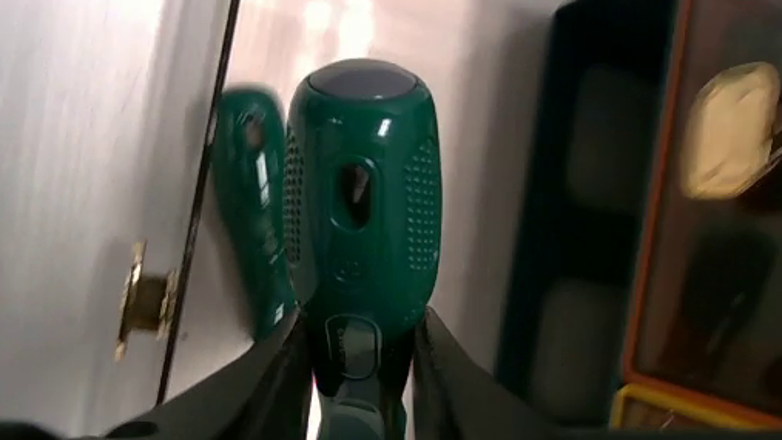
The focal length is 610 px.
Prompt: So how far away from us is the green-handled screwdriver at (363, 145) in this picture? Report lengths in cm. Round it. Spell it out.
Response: Ten centimetres.

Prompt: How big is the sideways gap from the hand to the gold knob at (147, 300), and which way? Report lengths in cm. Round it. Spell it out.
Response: Seven centimetres left.

